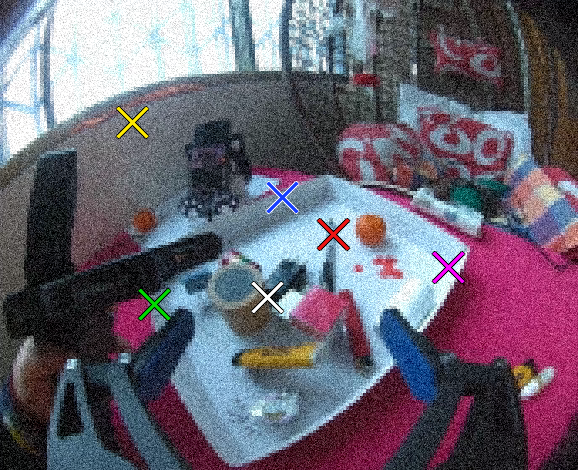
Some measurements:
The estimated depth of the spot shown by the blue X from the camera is 32.7cm.
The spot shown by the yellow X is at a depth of 32.2cm.
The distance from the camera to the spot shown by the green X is 19.3cm.
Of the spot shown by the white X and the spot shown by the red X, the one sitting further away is the spot shown by the red X.
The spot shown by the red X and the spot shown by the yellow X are 44.5cm apart.
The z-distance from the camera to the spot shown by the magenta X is 22.2cm.
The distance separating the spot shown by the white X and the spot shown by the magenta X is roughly 22.0cm.
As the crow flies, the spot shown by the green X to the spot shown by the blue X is 22.7cm.
